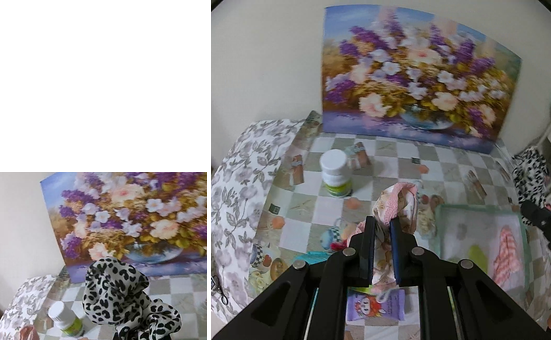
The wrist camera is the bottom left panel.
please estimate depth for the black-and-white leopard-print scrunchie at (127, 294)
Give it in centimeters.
~11.0 cm
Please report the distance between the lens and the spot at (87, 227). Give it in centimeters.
~49.3 cm
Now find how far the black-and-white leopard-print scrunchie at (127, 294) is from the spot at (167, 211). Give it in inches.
~14.0 in
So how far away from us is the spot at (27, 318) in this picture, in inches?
~21.2 in
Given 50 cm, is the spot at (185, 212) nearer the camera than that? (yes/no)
yes
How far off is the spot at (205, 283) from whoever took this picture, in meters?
~0.374 m
